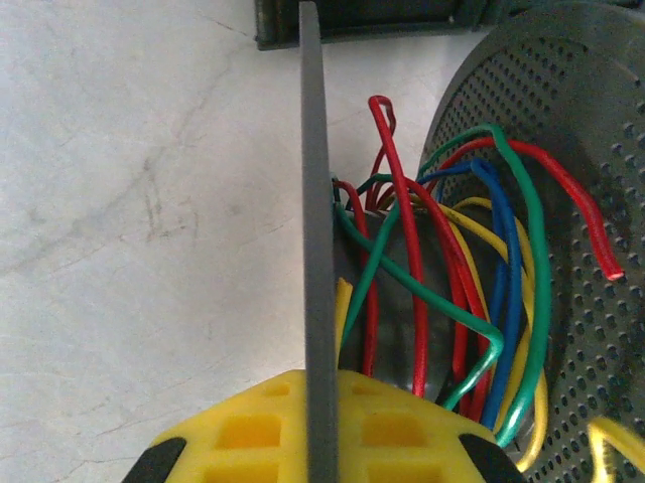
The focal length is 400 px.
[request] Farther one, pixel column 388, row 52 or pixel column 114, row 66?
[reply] Pixel column 388, row 52
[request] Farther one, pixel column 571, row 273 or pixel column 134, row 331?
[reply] Pixel column 134, row 331
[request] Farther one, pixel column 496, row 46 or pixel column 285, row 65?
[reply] Pixel column 285, row 65
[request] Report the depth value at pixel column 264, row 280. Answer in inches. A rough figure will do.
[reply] 9in
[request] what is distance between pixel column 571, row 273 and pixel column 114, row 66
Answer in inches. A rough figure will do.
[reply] 9in
